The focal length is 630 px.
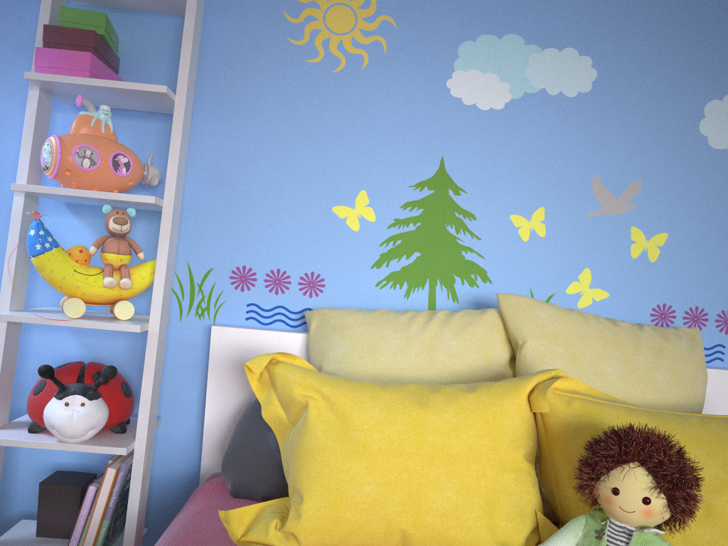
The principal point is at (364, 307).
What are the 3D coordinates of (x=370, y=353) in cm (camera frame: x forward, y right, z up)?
(150, 1, -11)

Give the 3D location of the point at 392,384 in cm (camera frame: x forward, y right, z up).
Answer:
(126, 6, -15)

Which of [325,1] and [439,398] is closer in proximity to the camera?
[439,398]

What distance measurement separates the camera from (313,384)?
4.09 feet

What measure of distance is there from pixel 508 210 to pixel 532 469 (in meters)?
0.84

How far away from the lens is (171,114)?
175 centimetres

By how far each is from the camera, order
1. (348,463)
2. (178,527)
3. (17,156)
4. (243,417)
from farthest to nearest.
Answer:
(17,156)
(243,417)
(178,527)
(348,463)

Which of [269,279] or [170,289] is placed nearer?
[170,289]

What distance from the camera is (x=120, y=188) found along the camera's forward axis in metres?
1.58

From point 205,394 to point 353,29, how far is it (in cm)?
111

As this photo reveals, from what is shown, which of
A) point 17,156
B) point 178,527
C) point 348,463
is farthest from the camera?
point 17,156

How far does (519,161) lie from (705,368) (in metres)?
0.74

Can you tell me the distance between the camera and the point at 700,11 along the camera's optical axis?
1.78 m

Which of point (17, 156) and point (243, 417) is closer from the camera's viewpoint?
point (243, 417)

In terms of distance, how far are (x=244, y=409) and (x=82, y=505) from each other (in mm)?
450

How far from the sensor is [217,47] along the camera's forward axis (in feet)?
5.72

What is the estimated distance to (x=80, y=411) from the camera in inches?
55.9

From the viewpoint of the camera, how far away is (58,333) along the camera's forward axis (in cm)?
177

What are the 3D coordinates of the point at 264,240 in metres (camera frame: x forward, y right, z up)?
(1.78, -0.28, 0.19)

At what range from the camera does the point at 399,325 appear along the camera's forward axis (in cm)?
155

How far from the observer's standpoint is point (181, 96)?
159cm

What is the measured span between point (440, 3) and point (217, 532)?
4.85 feet

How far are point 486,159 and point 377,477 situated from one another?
103 centimetres
